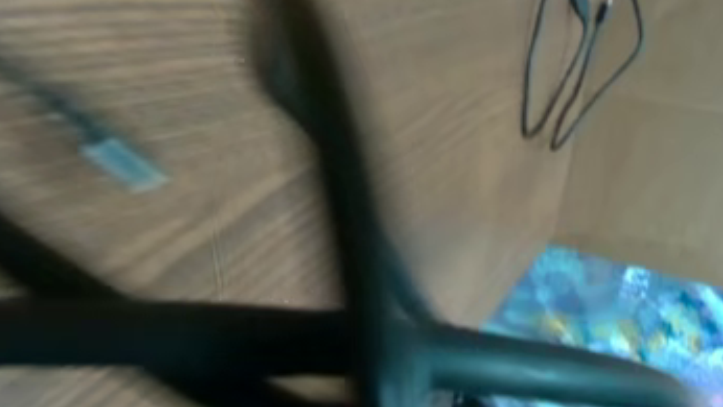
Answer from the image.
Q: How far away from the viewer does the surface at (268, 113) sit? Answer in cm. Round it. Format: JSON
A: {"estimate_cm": 28}
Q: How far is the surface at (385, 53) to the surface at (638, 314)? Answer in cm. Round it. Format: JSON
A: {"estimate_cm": 73}
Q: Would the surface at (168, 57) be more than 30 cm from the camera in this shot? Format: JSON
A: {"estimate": false}
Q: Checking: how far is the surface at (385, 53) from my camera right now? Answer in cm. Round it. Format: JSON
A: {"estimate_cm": 36}
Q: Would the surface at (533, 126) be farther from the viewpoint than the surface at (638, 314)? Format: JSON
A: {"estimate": false}
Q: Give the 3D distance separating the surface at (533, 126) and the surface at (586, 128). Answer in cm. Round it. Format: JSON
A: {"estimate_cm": 24}
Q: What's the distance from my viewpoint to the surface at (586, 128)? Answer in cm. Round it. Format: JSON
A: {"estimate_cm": 89}
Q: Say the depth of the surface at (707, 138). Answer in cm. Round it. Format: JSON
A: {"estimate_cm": 82}
